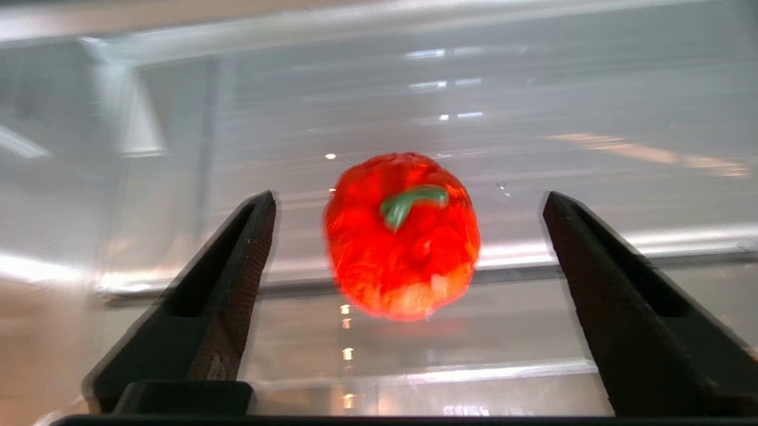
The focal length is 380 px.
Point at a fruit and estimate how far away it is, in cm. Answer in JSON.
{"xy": [402, 237], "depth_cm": 16.4}
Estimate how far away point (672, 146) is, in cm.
21.5
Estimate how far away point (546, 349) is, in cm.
25.7
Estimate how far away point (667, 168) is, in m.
0.214
